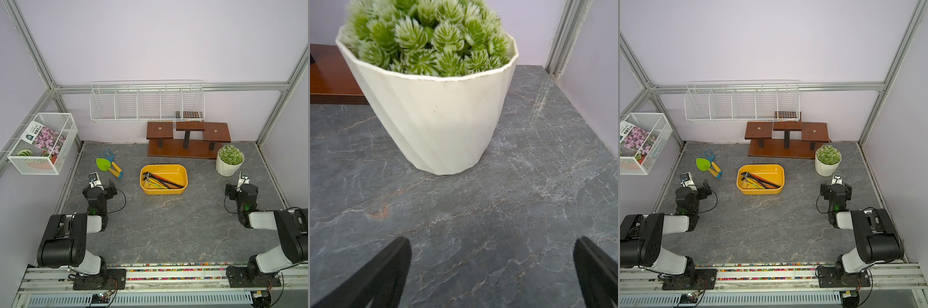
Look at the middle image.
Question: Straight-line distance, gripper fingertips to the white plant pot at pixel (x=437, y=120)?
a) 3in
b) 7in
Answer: a

